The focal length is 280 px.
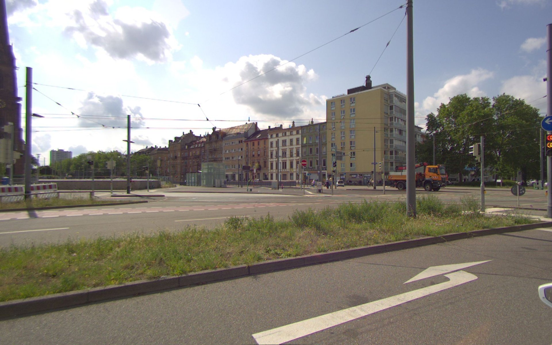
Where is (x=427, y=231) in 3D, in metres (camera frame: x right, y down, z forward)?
(3.57, 1.29, 6.74)

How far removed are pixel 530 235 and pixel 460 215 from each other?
2.36m

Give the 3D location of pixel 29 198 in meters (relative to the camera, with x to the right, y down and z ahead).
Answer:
(-13.88, 1.29, 15.81)

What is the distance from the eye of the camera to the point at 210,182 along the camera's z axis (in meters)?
49.9

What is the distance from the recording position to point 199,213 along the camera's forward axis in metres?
11.5

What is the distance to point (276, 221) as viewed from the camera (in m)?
8.36

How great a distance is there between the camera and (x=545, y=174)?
6663cm

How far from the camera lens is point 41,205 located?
12756 mm

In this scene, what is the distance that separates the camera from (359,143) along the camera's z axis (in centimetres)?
7137

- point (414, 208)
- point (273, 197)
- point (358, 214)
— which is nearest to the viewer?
point (358, 214)

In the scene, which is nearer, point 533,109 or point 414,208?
point 414,208

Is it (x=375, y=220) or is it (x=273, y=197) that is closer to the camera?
(x=375, y=220)

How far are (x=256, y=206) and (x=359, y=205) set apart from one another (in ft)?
19.8

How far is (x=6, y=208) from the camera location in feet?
39.1

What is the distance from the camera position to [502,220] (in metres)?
8.37

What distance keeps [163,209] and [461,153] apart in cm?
6725

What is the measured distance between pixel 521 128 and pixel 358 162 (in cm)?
3338

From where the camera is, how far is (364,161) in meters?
70.4

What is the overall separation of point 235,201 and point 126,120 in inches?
636

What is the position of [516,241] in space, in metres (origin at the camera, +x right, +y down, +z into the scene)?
(5.45, 1.46, 6.47)

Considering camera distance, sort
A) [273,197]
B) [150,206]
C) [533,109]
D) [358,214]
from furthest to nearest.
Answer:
[533,109], [273,197], [150,206], [358,214]

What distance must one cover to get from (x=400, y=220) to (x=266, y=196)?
47.9 ft
